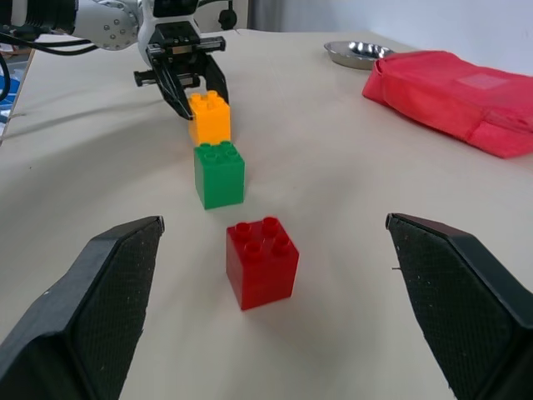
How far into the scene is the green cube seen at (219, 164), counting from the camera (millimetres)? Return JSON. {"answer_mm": 240}
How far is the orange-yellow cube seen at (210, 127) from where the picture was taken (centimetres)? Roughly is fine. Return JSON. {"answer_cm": 31}
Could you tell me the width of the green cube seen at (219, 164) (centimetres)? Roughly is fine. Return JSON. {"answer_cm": 4}
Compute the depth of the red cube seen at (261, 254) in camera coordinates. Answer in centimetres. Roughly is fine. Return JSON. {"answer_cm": 17}
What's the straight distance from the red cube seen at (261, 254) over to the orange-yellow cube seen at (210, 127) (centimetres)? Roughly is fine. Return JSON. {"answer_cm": 18}
